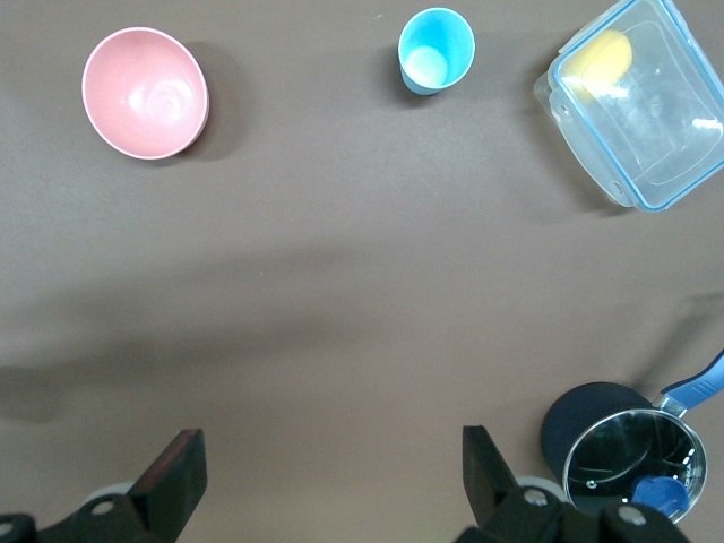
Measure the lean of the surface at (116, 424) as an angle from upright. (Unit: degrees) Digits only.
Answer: 90
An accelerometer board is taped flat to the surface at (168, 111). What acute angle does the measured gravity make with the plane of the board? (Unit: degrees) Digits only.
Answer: 89
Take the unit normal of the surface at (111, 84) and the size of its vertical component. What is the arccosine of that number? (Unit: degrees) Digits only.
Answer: 50
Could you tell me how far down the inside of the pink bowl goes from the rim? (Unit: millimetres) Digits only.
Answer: 42
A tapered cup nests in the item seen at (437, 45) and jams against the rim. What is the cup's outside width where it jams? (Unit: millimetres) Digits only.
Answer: 71
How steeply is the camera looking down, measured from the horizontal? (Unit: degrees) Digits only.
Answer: 80
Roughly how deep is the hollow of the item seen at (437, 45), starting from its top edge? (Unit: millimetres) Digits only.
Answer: 75
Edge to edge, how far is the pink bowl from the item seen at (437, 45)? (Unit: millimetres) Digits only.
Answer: 211
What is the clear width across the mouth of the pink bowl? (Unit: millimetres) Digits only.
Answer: 126
